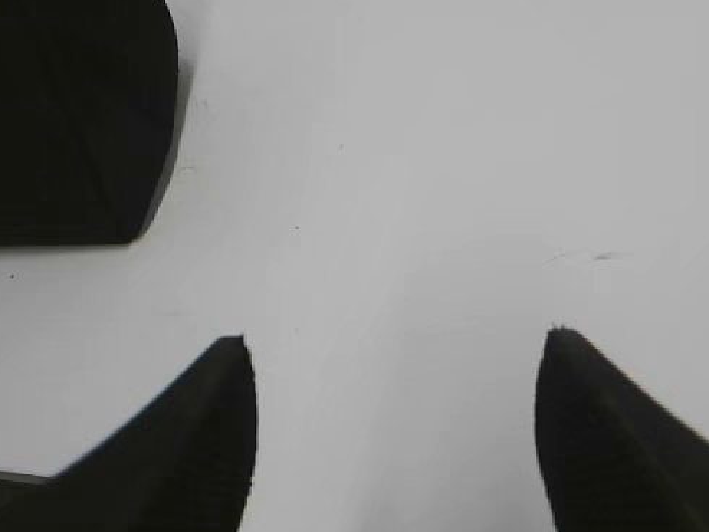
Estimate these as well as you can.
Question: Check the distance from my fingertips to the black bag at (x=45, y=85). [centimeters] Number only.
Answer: 27.7

